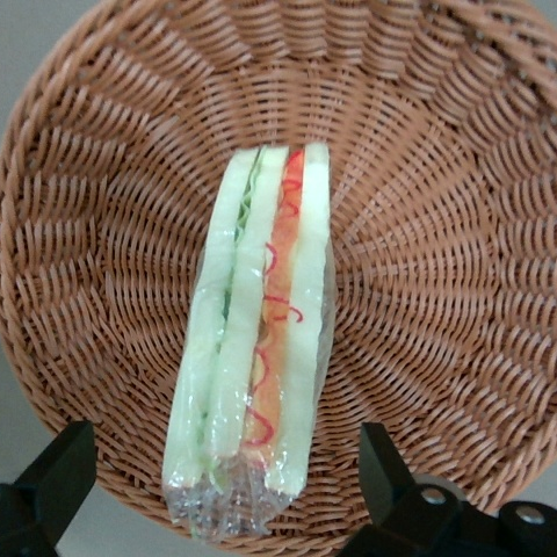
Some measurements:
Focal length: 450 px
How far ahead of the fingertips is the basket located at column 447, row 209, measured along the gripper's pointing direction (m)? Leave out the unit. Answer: 0.074
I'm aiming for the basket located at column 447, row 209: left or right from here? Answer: right
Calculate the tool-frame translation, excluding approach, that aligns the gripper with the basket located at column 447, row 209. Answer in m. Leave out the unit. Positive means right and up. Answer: 0.104, 0.079
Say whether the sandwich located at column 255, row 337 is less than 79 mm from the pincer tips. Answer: yes
